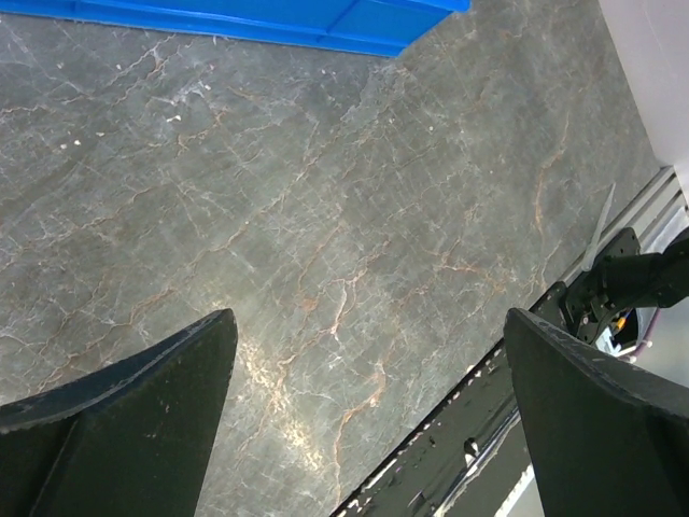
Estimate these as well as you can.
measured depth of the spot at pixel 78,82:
28 centimeters.
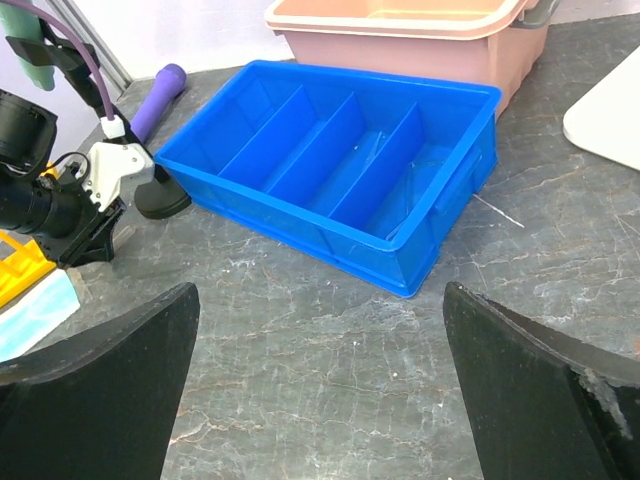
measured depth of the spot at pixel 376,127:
52 centimeters.
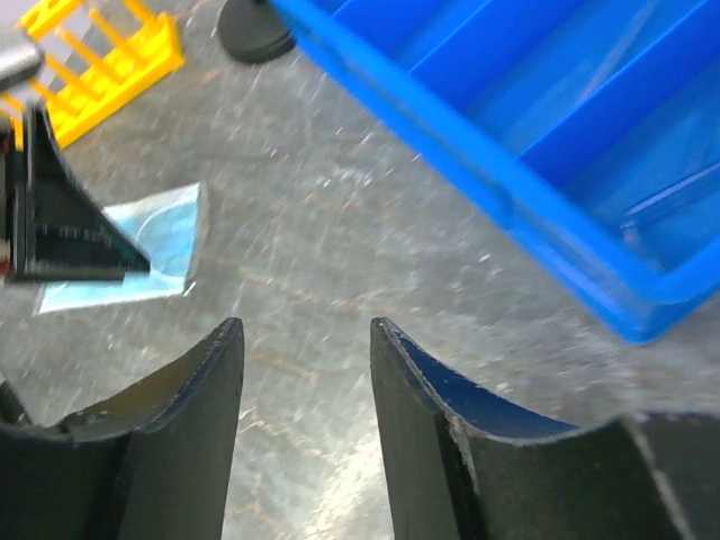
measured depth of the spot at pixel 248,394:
31 centimeters.
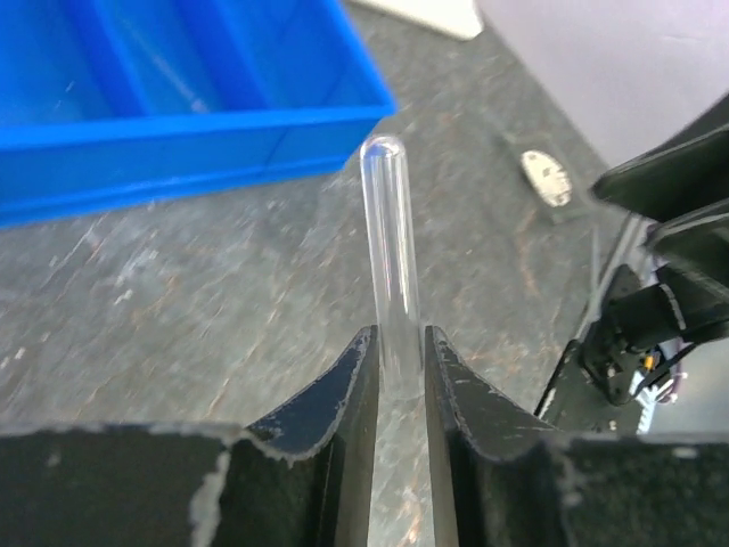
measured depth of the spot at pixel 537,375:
46 centimeters.
